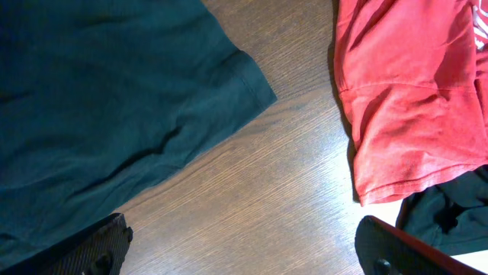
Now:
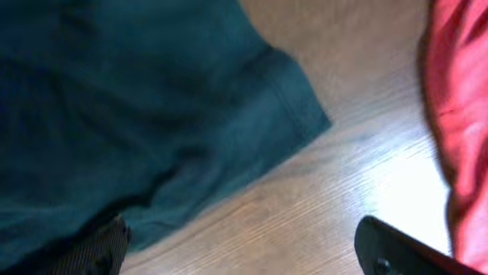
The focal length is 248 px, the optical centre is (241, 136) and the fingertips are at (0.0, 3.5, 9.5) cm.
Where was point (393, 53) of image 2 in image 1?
[314, 53]
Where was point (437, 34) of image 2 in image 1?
[338, 42]
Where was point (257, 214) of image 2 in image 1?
[232, 159]
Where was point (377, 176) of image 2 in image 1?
[306, 131]
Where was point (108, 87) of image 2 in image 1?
[132, 74]
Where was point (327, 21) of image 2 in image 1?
[273, 33]
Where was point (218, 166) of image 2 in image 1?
[206, 127]
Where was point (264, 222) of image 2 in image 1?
[237, 164]
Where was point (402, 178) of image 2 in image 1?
[322, 132]
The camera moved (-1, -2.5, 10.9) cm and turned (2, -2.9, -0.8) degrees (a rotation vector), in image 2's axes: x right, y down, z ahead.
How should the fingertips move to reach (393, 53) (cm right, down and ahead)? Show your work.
Same point in image 1: (314, 53)
Lens distortion: small
Corrected for the turn = (314, 53) rotated by (-2, 2.9, 0.8) degrees = (328, 62)
Shift in x = 328 − 393 = -65 px
Pixels from centre = 328 − 241 = 87 px
Depth = (focal length × move right − pixels from centre × move ahead) ÷ shift = (248 × (-1) − 87 × 10.9) ÷ (-65) = (-248 − 948.3) ÷ (-65) = -1196.3 ÷ (-65) = 18.4 cm
Right of the camera = (x − centre x) × depth ÷ focal length = (393 − 241) × 18.4 ÷ 248 = 11.3 cm
Down from the camera = (y − centre y) × depth ÷ focal length = (53 − 136) × 18.4 ÷ 248 = -6.2 cm
Offset = (right, down, depth) − fingertips = (11.3, -6.2, 18.4) − (0.0, 3.5, 9.5) = (11.3, -9.7, 8.9) cm
Between the fingers? no
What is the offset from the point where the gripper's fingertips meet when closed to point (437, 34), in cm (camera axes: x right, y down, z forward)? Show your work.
Same point in image 1: (338, 42)
Lens distortion: small
Corrected for the turn = (338, 42) rotated by (-2, 2.9, 0.8) degrees = (353, 51)
Shift in x = 353 − 437 = -84 px
Pixels from centre = 353 − 241 = 112 px
Depth = (focal length × move right − pixels from centre × move ahead) ÷ shift = (248 × (-1) − 112 × 10.9) ÷ (-84) = (-248 − 1220.8) ÷ (-84) = -1468.8 ÷ (-84) = 17.5 cm
Right of the camera ≈ 14.0 cm
Down from the camera ≈ -7.3 cm
Offset = (right, down, depth) − fingertips = (14.0, -7.3, 17.5) − (0.0, 3.5, 9.5) = (14.0, -10.8, 8.0) cm
Between the fingers? no
